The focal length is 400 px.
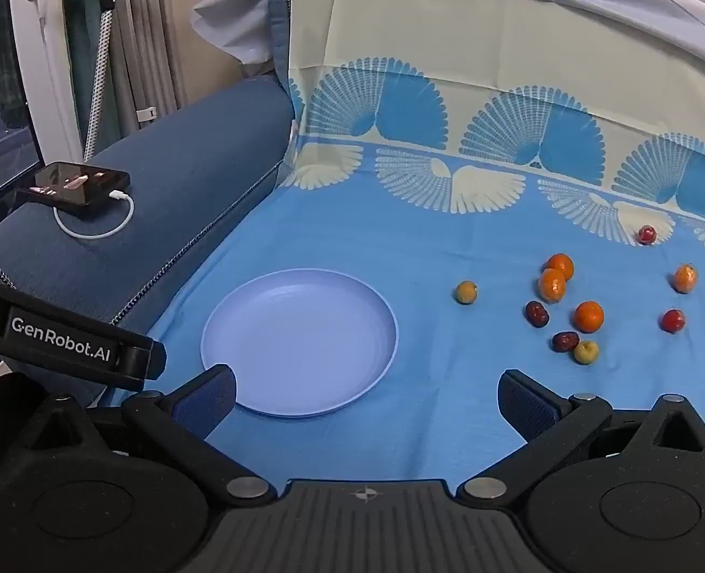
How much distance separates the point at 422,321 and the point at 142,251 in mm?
327

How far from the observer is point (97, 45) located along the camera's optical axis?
65.1 centimetres

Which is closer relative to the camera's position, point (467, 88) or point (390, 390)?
point (390, 390)

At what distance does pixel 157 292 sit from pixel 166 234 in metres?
0.07

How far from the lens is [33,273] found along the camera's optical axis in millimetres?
297

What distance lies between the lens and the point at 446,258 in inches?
20.70

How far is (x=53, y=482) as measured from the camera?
49mm

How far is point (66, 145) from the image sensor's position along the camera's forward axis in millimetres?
913

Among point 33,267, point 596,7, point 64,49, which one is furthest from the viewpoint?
point 64,49

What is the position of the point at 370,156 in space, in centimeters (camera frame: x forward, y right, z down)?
(72.8, 3.2, -24.2)

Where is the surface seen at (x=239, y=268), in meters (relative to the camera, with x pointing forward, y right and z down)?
(0.517, -0.149, -0.023)

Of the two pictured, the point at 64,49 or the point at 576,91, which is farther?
the point at 64,49

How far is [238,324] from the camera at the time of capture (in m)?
0.43

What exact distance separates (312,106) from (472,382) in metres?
0.58

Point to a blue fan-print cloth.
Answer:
[426,237]

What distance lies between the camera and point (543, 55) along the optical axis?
1.839ft

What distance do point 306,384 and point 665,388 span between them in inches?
15.14

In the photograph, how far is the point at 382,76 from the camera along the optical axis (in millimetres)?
660
